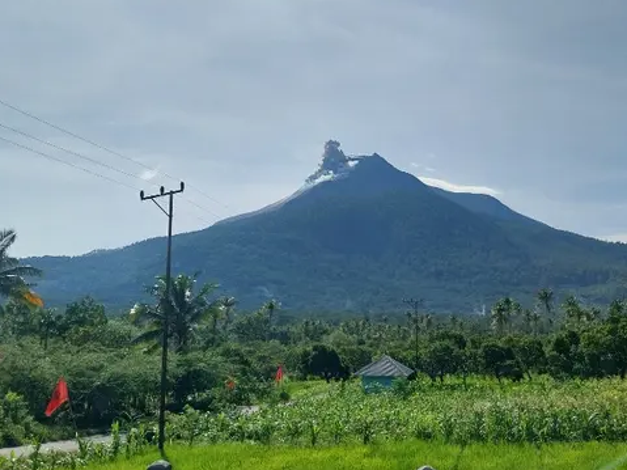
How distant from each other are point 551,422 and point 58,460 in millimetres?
13618

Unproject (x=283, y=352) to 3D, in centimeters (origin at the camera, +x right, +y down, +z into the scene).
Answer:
(-292, 1182, 6465)

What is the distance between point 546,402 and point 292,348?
46.1 meters

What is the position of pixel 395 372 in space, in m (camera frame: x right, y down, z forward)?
(5.36, 8.91, 41.13)

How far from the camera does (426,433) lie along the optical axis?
61.0ft

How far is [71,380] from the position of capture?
3140 centimetres

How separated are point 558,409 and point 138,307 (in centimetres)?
2861

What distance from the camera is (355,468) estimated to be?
542 inches

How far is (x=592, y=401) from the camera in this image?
20.5 metres

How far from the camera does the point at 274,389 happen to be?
42578 millimetres

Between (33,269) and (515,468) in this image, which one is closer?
(515,468)

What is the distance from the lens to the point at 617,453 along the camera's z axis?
48.3 ft

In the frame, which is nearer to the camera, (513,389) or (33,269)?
(513,389)

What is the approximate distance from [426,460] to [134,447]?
30.4 feet

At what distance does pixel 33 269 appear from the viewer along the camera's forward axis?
45586 millimetres

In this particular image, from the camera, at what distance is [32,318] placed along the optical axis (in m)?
53.0

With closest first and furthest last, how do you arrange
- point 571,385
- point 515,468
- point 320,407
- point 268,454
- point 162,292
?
point 515,468
point 268,454
point 320,407
point 571,385
point 162,292

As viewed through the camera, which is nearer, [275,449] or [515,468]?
[515,468]

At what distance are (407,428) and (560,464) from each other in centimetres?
625

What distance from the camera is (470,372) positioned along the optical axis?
175ft

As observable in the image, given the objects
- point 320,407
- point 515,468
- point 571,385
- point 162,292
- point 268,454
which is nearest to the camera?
point 515,468

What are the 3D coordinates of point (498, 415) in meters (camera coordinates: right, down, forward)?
(5.57, 5.46, 18.83)

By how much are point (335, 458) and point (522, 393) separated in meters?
17.2
